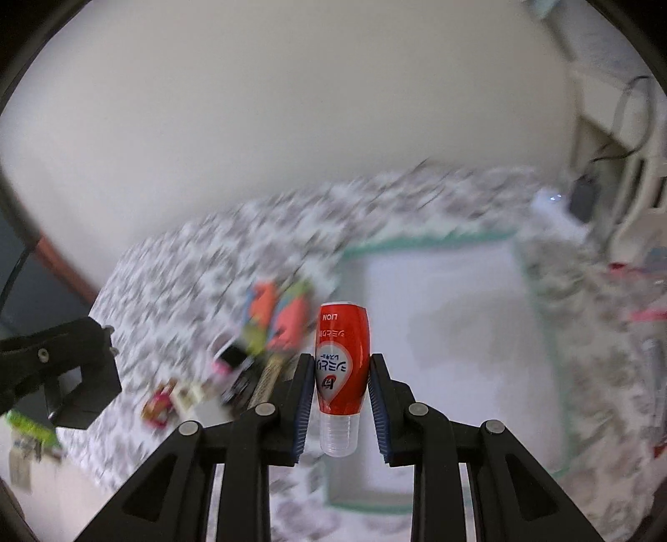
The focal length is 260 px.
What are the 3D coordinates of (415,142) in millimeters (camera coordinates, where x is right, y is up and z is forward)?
(155, 299, 430)

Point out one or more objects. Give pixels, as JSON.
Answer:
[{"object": "clear cap", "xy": [339, 436]}]

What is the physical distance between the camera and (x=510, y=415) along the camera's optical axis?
18.8cm

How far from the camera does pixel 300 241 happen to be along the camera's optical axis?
40.7 centimetres

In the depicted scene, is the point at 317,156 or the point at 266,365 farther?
the point at 317,156

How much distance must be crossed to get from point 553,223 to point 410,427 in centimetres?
42.8

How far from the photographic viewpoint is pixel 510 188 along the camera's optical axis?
36.5cm

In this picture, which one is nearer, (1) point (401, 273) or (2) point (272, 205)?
(1) point (401, 273)

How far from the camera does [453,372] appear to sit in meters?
0.23

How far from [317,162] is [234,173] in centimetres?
20.1

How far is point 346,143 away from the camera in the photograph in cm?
45.0

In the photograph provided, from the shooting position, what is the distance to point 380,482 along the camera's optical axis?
0.621ft

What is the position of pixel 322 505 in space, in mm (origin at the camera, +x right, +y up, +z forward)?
(-15, -207, 187)

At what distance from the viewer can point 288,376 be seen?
0.920ft

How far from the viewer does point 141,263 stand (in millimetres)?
565

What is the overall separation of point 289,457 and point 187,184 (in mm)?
687

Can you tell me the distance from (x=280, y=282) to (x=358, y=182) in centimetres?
25.6

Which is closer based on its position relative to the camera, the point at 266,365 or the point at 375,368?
the point at 375,368
